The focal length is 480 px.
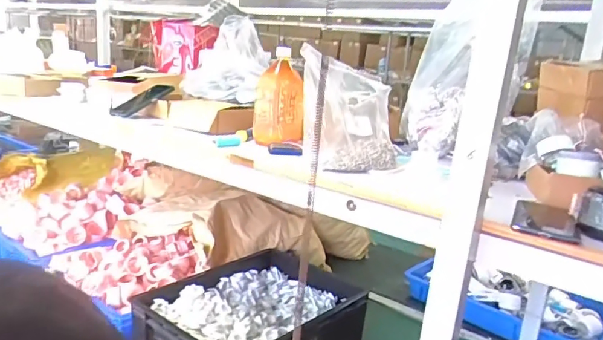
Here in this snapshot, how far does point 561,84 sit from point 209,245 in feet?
2.910

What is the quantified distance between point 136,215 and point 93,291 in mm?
347

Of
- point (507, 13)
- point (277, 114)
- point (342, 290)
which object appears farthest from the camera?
point (342, 290)

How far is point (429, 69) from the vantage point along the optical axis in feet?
3.588

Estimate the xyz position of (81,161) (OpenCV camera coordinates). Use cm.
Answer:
(-86.7, -3.2, 190.8)

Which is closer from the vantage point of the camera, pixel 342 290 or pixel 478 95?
pixel 478 95

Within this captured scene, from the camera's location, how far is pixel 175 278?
4.020 feet

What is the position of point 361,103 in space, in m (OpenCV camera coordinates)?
(0.114, -0.127, 0.916)

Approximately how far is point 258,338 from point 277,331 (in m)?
0.056

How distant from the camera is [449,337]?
62.3 centimetres

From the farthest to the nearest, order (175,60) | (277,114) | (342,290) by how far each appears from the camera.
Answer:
(175,60)
(342,290)
(277,114)

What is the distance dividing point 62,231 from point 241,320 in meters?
0.701

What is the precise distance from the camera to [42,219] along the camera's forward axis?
4.809 feet

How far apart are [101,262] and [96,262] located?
0.043ft

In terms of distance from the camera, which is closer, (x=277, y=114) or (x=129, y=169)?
(x=277, y=114)

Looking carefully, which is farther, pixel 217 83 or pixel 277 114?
pixel 217 83

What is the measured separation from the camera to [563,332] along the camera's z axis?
134.4 centimetres

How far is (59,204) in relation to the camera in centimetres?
154.9

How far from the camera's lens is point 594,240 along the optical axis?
577 millimetres

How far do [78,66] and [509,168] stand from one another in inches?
67.02

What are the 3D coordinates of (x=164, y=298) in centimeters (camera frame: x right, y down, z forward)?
(-32.6, 30.6, 115.1)

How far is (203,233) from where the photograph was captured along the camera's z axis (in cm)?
127.6

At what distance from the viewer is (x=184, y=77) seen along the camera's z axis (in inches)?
57.89
